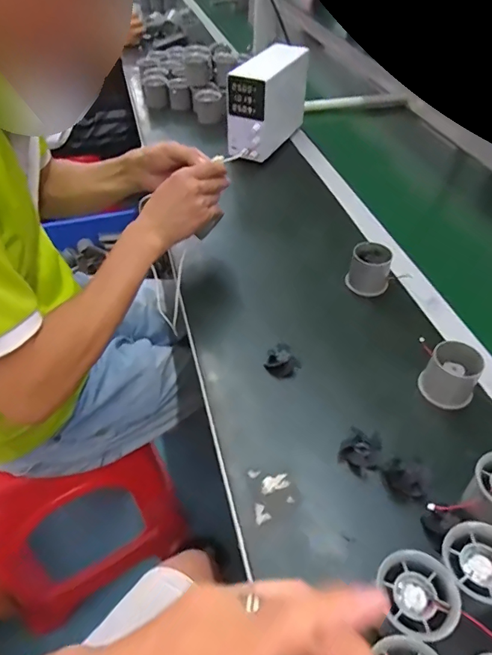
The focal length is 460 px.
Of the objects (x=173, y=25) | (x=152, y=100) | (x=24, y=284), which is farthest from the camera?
(x=173, y=25)

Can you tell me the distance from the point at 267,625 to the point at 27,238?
1.477ft

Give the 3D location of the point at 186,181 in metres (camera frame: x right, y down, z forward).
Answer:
(-0.069, -0.171, 0.540)

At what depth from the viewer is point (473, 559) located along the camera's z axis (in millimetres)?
356

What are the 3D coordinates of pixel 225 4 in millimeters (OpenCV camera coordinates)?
(-77, -1228, 1760)

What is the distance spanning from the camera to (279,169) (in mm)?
868

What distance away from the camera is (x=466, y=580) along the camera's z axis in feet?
1.12

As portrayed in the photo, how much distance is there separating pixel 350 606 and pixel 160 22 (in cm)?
155.3

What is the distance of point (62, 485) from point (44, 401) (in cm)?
39.5

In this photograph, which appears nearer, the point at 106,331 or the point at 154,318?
the point at 106,331

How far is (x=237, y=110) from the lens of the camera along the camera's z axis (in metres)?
0.82

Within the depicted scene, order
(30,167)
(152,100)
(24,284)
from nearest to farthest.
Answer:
1. (24,284)
2. (30,167)
3. (152,100)

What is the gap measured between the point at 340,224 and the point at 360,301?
6.62 inches

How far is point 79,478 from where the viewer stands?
80.2 cm

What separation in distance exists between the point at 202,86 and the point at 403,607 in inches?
40.32

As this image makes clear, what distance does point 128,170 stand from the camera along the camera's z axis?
644 mm

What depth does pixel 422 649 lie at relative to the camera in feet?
1.01

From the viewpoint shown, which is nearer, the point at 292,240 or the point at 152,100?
the point at 292,240

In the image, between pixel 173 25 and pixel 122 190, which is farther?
pixel 173 25

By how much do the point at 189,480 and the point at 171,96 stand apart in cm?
90.7

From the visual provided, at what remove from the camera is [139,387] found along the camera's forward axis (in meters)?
0.71

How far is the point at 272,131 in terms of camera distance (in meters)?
0.86

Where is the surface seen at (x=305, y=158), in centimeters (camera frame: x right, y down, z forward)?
(11.4, -32.5, 89.4)
